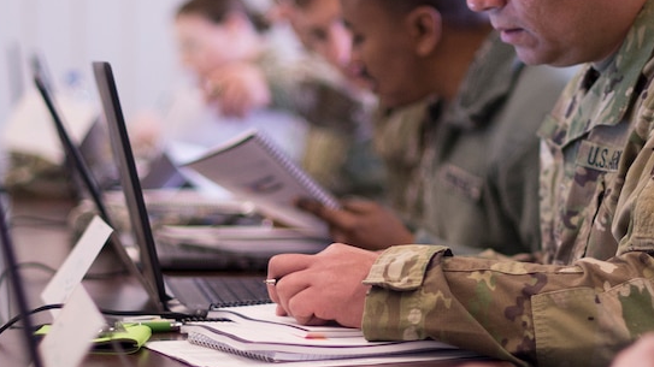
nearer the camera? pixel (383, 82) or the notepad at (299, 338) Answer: notepad at (299, 338)
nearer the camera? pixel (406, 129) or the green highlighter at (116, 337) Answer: green highlighter at (116, 337)
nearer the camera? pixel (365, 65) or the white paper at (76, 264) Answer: white paper at (76, 264)
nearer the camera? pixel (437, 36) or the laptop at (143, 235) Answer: laptop at (143, 235)
